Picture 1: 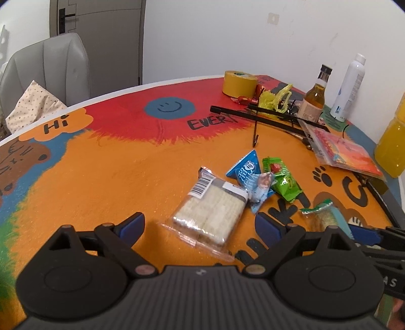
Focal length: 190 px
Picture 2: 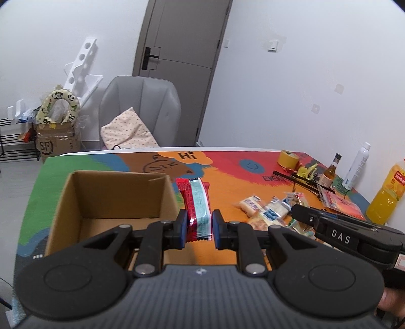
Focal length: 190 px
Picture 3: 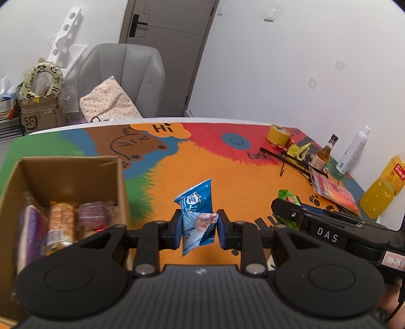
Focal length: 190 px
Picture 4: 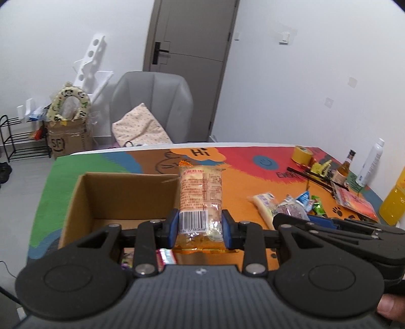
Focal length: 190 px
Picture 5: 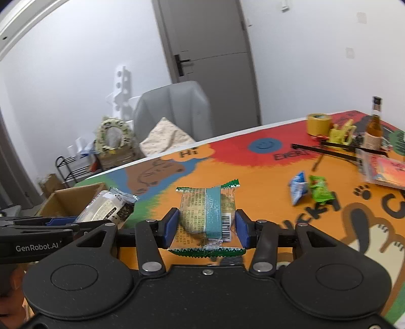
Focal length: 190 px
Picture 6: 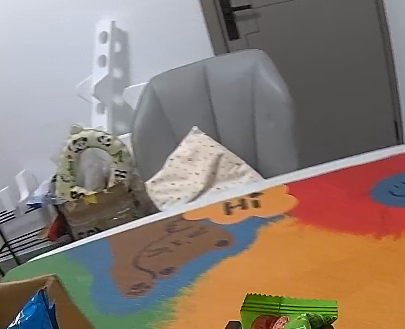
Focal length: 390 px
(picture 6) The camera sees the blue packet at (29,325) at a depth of 0.173 m.
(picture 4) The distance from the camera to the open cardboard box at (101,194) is 0.269 m.
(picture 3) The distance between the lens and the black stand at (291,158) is 0.566 m.
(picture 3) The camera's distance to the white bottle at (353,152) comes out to 0.587 m.
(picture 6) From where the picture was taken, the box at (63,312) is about 0.296 m away.
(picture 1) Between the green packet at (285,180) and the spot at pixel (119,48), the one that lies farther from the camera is the spot at pixel (119,48).
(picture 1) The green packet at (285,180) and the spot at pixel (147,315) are 0.198 m apart.
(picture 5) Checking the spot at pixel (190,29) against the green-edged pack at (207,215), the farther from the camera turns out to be the spot at pixel (190,29).
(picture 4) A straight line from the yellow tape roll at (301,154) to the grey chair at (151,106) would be 0.843 m long.
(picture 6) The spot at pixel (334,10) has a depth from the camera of 1.790 m.
